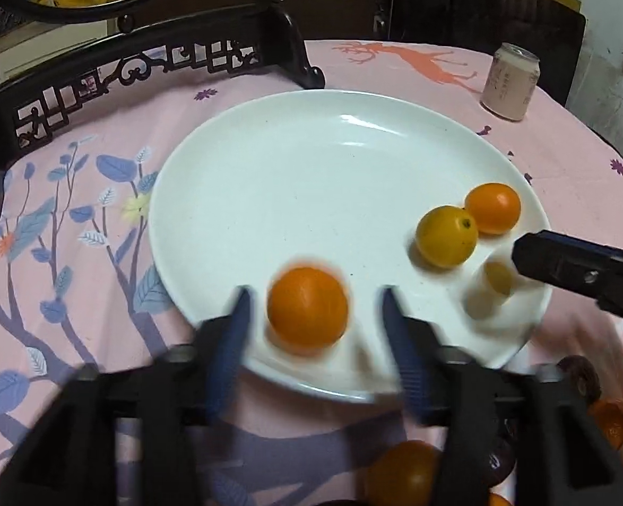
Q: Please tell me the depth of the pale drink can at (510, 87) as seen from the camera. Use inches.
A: 11.9 inches
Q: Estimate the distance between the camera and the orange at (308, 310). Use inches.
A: 4.9 inches
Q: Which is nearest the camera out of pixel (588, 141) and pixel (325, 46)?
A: pixel (588, 141)
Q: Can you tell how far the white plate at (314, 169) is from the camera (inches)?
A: 9.5 inches
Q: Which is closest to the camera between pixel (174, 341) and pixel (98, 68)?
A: pixel (174, 341)
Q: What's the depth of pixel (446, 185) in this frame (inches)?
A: 9.4 inches
